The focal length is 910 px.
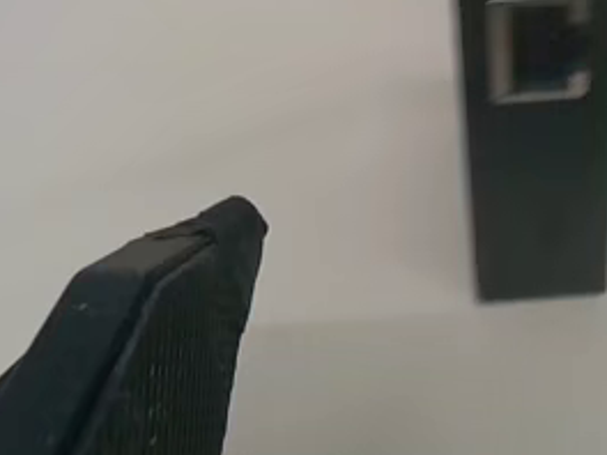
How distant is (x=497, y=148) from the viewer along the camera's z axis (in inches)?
4.34

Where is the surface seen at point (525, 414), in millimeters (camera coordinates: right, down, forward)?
(28, 24, 114)

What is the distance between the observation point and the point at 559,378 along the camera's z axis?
116 millimetres

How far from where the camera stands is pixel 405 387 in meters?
0.120

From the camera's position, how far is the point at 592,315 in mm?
123

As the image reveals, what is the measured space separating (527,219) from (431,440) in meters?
0.031

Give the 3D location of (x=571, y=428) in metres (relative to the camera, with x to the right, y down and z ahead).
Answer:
(0.033, 0.025, 0.110)

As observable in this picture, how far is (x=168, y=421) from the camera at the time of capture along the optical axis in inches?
3.08

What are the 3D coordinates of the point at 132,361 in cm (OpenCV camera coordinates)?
(-1.2, 1.0, 7.2)

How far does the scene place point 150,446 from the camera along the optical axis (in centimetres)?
7.5

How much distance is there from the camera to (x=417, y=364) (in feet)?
0.403

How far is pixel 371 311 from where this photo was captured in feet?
0.429

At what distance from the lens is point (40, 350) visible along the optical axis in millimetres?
73
